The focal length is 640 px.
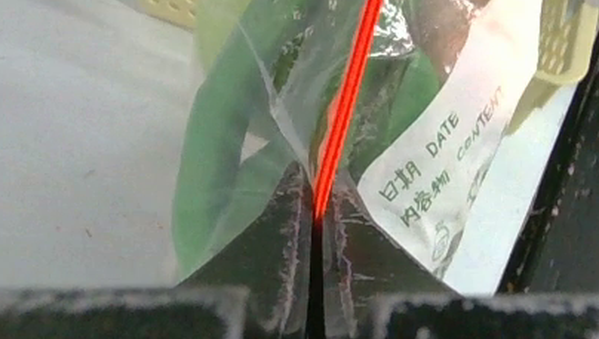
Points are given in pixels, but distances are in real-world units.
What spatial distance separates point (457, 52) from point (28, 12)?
0.369 m

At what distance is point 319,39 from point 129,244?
10.30 inches

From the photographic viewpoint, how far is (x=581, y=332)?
3.3 cm

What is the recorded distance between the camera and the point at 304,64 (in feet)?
0.480

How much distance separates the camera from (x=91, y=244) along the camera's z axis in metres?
0.374

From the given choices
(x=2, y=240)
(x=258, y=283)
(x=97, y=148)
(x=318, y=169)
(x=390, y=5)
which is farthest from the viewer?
(x=97, y=148)

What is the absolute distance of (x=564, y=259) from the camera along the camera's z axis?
380 millimetres

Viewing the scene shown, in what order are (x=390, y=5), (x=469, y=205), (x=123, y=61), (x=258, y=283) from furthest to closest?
(x=123, y=61) > (x=469, y=205) > (x=390, y=5) > (x=258, y=283)

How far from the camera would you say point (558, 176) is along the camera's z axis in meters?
0.409

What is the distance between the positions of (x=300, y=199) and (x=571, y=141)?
1.153ft

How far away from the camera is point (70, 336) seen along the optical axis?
1.35 inches

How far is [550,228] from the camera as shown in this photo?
15.31 inches

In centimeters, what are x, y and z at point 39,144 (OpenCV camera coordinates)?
(-15.9, -1.6, 39.9)

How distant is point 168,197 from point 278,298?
318 millimetres

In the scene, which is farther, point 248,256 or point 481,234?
point 481,234

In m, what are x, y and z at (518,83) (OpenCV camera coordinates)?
(0.062, -0.024, 0.177)

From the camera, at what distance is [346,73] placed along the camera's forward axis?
0.124 m

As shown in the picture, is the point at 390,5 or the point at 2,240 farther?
the point at 2,240

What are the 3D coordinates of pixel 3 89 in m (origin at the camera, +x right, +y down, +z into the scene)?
(-0.190, -0.052, 0.414)

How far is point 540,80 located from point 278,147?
240 millimetres

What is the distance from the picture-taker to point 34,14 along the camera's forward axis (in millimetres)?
440

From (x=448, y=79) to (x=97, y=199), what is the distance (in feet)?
0.910
